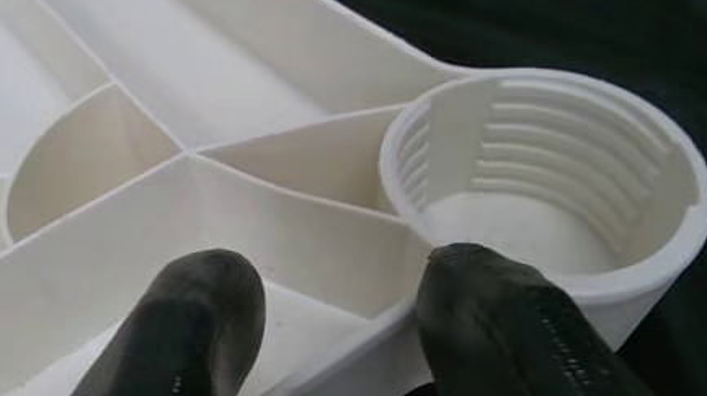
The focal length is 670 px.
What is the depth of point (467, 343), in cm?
7.8
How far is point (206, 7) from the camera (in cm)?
19.3
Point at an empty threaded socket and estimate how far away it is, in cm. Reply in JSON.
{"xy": [551, 191], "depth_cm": 13.3}
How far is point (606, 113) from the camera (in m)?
0.117
